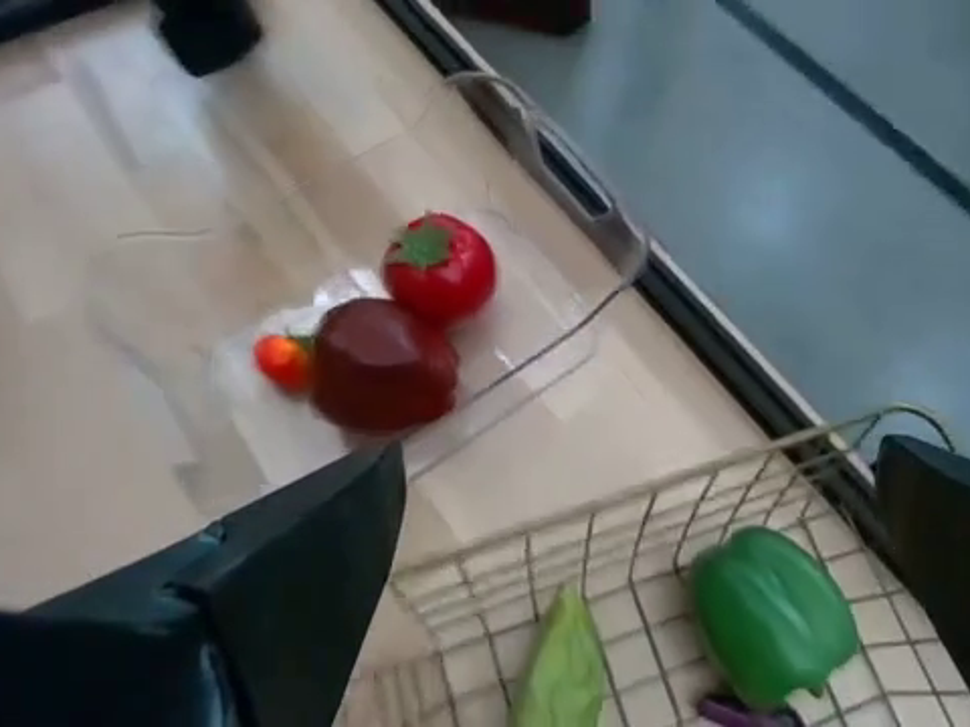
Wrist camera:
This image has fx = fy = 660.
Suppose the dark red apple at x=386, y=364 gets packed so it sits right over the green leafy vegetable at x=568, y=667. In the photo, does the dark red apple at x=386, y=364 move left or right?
Right
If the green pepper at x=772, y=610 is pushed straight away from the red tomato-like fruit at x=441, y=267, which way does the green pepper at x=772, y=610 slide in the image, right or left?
Right
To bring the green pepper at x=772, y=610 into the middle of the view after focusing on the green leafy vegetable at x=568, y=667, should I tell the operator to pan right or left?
Right
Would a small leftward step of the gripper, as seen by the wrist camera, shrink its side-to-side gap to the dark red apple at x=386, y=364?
Yes
